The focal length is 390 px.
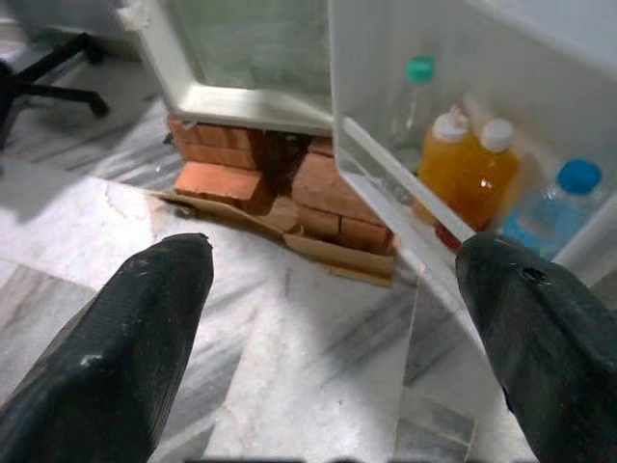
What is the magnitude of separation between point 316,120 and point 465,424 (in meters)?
0.65

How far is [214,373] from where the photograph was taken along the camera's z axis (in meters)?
0.79

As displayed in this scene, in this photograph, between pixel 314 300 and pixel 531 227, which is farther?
pixel 314 300

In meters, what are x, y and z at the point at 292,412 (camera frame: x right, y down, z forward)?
(-0.038, 0.351, 0.738)

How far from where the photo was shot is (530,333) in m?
0.07

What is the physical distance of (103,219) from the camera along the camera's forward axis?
1028 mm

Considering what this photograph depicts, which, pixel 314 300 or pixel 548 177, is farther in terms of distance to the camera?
pixel 314 300

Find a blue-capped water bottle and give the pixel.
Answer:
(553, 208)

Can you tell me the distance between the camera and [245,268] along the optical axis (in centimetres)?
91.2

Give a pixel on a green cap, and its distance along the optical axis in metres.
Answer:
(420, 68), 0.433 metres

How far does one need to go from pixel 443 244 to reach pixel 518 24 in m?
0.32

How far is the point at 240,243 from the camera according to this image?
3.110 feet

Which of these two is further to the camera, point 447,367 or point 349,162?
point 447,367

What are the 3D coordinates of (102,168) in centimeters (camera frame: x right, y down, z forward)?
(-60.8, -17.2, 112.8)

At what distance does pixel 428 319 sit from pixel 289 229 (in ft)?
1.20

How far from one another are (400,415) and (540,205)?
0.49 meters

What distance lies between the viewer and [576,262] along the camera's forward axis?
0.36m

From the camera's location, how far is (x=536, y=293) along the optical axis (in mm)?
67

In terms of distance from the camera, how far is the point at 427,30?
41.2cm
